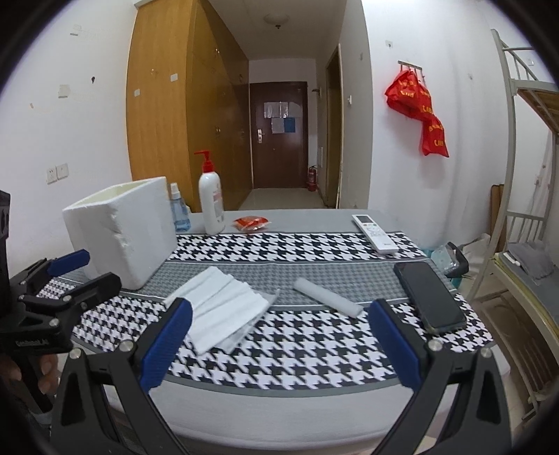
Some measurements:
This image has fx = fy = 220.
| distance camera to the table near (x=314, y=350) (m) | 0.22 |
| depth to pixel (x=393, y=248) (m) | 0.38 |
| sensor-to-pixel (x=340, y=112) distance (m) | 2.34 |
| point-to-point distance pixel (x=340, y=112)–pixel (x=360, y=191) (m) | 1.52 |
